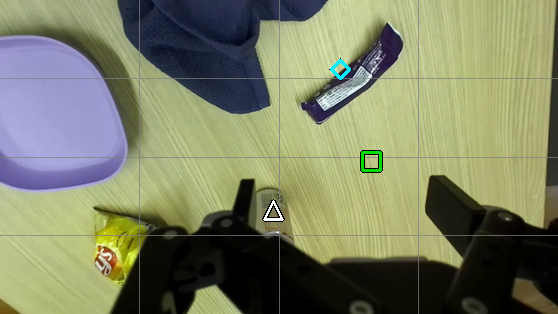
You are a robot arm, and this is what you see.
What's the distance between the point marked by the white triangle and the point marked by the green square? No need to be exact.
It comes to 17 cm.

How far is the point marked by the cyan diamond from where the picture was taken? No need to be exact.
The camera is 41 cm from the point marked by the cyan diamond.

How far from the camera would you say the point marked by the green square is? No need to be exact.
About 48 cm from the camera.

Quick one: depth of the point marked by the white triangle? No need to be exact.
Maybe 43 cm.

